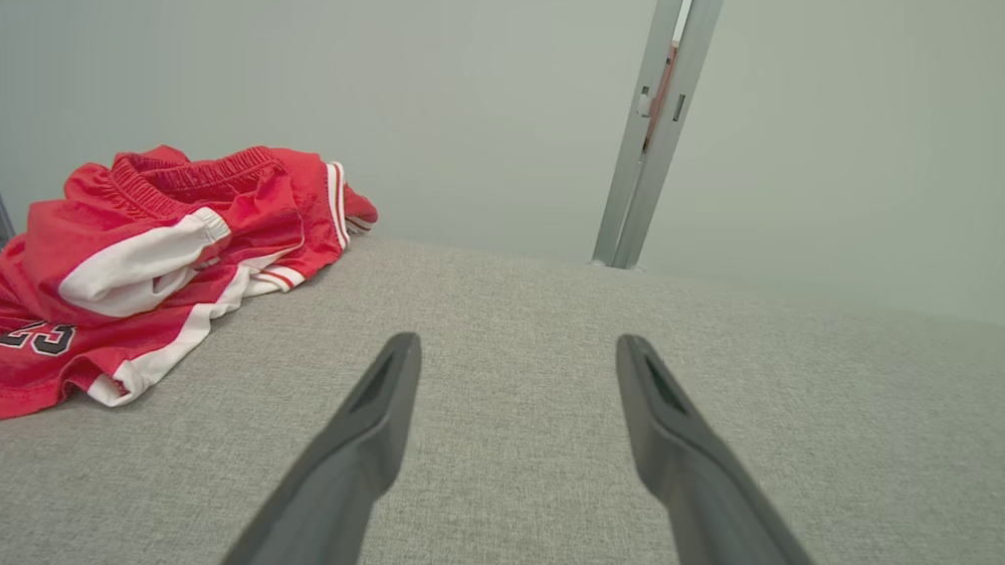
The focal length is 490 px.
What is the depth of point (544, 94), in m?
0.66
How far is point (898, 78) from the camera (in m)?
0.63
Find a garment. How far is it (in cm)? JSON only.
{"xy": [173, 236], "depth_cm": 27.1}
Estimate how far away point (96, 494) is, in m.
0.20
